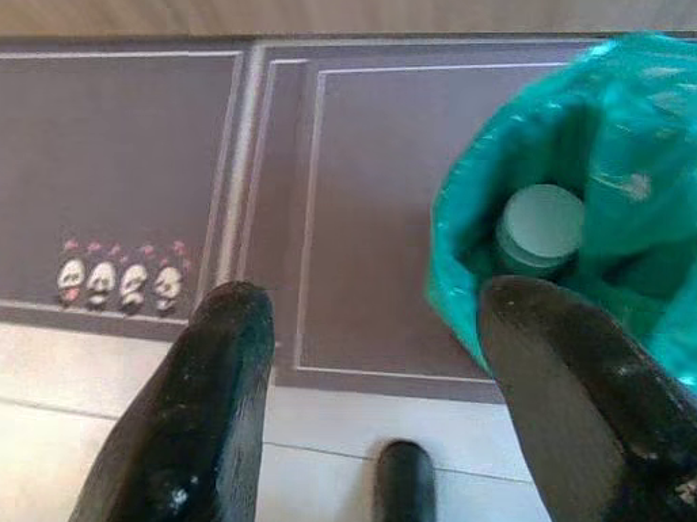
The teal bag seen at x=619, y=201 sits 418 millimetres from the camera.
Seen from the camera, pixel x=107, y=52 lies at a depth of 827 millimetres.
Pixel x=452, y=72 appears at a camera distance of 732 millimetres.
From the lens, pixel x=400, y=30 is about 718 millimetres away.
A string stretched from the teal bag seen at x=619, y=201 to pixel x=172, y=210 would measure 555 millimetres.
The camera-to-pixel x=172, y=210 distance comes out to 750 millimetres.
